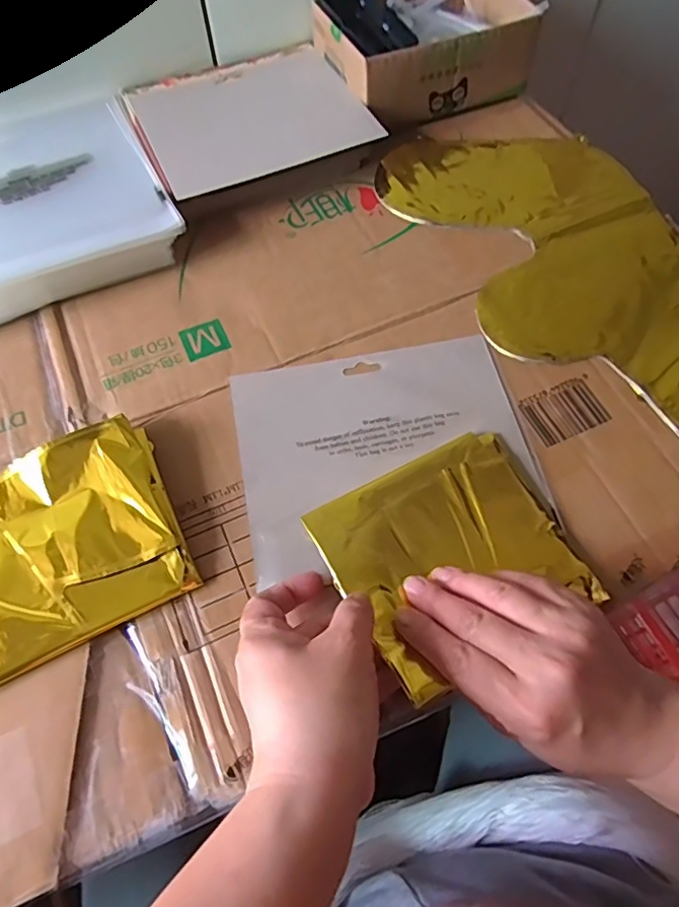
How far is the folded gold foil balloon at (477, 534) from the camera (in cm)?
34.4
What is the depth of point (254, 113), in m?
0.517
